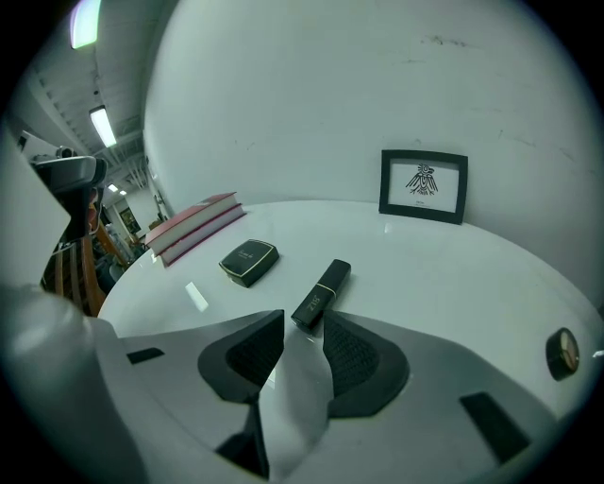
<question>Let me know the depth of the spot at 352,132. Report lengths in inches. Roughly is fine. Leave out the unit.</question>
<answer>9</answer>
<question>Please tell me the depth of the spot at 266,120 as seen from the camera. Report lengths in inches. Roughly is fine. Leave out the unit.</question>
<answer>12</answer>
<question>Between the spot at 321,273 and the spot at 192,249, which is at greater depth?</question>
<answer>spot at 192,249</answer>
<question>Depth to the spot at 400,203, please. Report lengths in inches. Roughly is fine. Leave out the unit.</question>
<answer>9</answer>
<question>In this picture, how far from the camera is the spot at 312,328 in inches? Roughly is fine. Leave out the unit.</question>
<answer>4</answer>
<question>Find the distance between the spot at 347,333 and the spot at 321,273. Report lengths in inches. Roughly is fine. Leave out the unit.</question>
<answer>3</answer>
